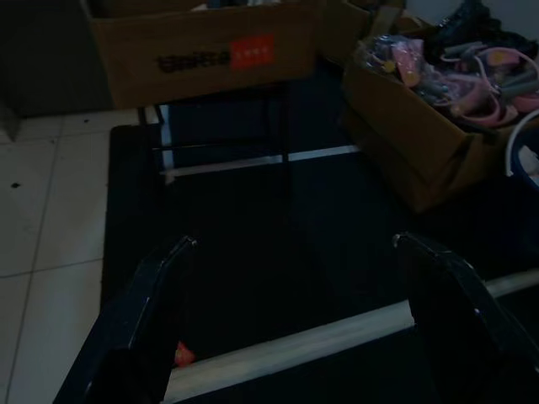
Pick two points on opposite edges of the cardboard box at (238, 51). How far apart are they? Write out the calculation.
True size ~ 44.3 cm
Edges: (101, 55), (314, 50)
Size in the image = sqrt((314 - 101)**2 + (55 - 50)**2) = 213 px
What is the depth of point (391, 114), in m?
1.025
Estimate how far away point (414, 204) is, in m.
1.077
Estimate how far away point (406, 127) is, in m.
0.988
